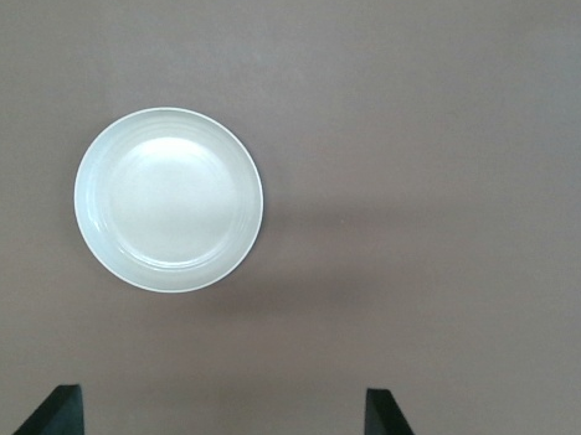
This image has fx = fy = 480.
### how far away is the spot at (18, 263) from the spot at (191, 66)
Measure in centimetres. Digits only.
29.4

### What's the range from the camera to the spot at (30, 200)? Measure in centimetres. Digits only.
51.1

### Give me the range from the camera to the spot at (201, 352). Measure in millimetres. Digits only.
558

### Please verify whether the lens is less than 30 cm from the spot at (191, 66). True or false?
False

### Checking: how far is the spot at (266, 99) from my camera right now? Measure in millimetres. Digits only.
516

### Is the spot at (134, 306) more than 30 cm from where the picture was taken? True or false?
True

